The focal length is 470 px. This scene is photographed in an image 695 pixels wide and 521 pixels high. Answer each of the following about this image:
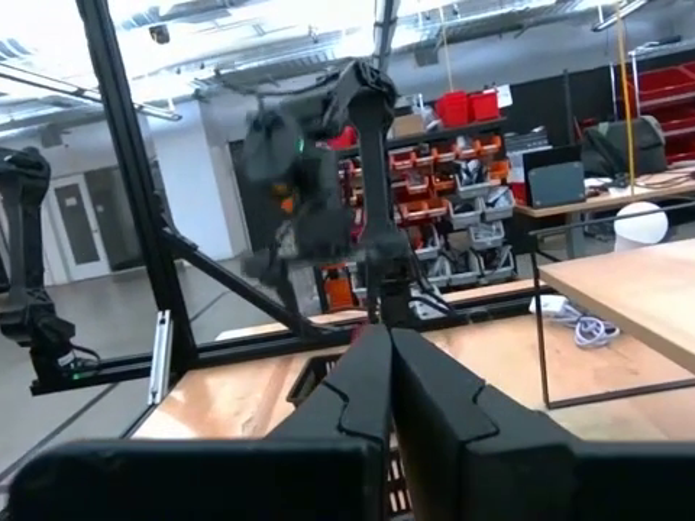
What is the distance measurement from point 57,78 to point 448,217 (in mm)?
3564

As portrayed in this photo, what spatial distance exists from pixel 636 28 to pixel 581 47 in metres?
0.44

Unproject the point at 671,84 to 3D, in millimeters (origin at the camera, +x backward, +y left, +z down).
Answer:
(-3601, -2484, -1352)

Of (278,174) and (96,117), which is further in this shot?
(96,117)

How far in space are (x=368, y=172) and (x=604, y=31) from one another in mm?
4382

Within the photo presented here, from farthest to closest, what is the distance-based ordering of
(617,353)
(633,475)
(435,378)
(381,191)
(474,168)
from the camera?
(474,168) > (381,191) > (617,353) > (435,378) > (633,475)

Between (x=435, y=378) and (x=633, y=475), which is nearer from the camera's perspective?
(x=633, y=475)

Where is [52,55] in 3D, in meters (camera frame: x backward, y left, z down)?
(-3.782, 2.420, -1.682)

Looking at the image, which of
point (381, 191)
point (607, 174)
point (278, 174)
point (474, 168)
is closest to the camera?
point (278, 174)

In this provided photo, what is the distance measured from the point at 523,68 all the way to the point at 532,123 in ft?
1.84

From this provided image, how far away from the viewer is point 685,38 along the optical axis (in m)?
3.89

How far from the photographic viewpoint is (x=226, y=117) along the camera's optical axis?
444.6cm

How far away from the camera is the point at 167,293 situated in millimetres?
751

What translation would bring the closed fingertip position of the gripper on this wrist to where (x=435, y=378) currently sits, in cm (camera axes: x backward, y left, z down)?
(3.3, -0.5, 0.0)

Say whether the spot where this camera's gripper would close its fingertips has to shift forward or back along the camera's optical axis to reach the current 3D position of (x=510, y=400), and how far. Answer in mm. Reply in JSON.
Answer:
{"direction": "back", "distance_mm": 40}

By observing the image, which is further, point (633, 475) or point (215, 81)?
point (215, 81)

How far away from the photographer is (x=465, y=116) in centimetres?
223.0

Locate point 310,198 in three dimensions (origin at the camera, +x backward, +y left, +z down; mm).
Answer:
(-473, 37, -62)

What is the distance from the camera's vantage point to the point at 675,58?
382.2 centimetres

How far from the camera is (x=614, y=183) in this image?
2.42 meters

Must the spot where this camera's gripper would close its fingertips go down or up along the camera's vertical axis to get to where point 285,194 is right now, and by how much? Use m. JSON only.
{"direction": "up", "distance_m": 0.084}

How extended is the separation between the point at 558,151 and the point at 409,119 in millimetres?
707

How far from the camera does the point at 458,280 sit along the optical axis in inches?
90.93

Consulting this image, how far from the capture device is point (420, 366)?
81mm

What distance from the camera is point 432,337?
2.356ft

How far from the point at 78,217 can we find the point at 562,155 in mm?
4253

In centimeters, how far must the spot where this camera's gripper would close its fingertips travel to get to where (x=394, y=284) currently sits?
64.4
